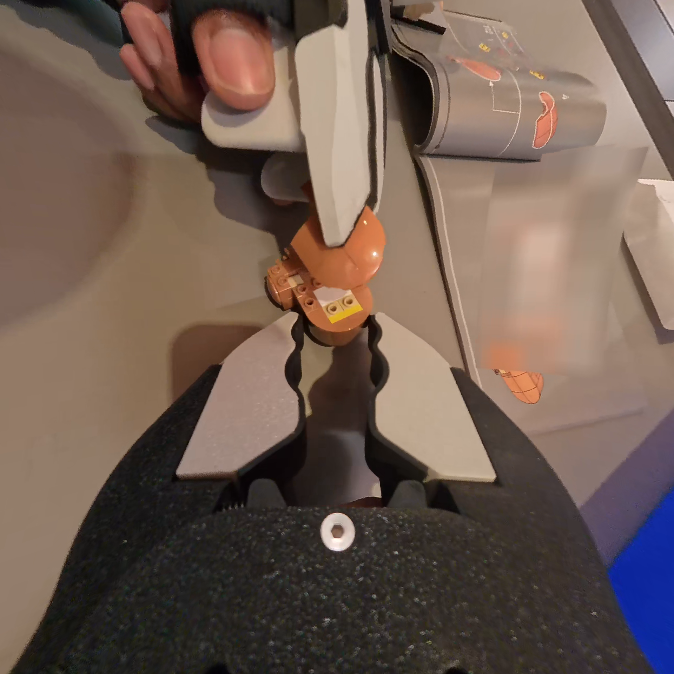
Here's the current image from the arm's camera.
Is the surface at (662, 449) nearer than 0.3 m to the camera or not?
yes
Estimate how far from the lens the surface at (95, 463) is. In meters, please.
~0.12 m
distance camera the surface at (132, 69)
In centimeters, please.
~13 cm
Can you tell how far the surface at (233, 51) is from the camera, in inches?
~3 in
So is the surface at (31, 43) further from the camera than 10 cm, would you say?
yes
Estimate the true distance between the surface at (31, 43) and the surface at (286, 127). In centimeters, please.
~19 cm
